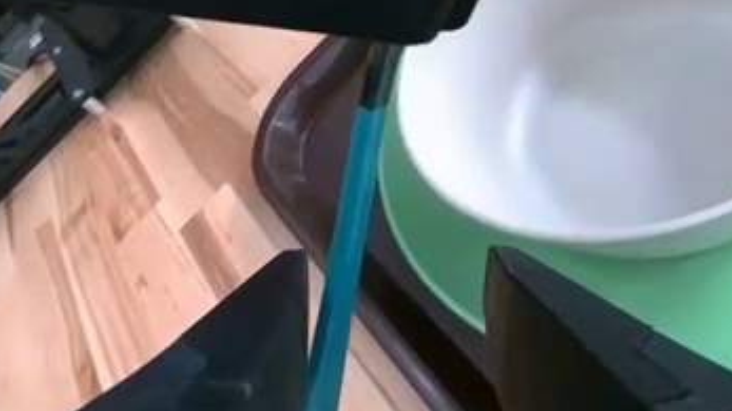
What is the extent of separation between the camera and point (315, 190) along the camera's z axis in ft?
1.247

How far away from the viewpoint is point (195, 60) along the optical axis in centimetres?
53.7

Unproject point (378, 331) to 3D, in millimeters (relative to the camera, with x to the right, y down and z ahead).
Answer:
(5, 53, 295)

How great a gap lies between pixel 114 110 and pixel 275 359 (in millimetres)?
539

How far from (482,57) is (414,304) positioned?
11.4 cm

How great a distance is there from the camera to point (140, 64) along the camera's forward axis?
0.582 metres

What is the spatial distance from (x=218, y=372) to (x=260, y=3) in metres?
0.039

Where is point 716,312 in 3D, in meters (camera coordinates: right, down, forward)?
(0.116, 0.035, 0.236)

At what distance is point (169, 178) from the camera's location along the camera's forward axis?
1.548ft

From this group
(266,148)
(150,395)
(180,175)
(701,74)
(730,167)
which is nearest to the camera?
(150,395)

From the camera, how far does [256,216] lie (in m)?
0.404

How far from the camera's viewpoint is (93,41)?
1.887ft

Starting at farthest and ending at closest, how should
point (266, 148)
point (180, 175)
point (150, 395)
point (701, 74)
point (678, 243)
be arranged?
1. point (180, 175)
2. point (266, 148)
3. point (701, 74)
4. point (678, 243)
5. point (150, 395)

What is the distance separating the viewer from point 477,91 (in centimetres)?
29.8

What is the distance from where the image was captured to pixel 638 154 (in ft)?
0.925

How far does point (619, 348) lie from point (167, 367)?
45 millimetres

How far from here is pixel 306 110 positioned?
1.347 ft

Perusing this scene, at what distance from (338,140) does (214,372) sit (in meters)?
0.330

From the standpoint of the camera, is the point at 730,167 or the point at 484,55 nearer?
the point at 730,167

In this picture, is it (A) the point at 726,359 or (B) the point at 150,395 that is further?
(A) the point at 726,359

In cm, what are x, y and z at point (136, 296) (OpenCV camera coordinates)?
(-14.5, 5.7, 42.5)

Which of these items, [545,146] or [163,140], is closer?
[545,146]
